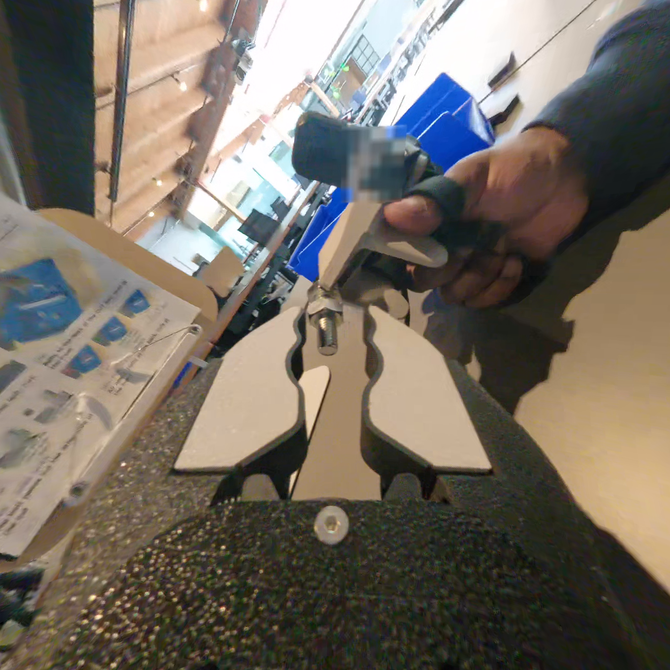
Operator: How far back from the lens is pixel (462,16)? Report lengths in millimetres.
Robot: 1404 mm
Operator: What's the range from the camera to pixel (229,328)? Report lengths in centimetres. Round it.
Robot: 185 cm
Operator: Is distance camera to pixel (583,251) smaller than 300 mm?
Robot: yes
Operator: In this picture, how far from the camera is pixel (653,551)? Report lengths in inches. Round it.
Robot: 4 in
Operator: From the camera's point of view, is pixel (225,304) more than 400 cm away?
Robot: no
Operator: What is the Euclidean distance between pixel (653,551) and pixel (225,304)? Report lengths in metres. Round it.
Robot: 2.18 m
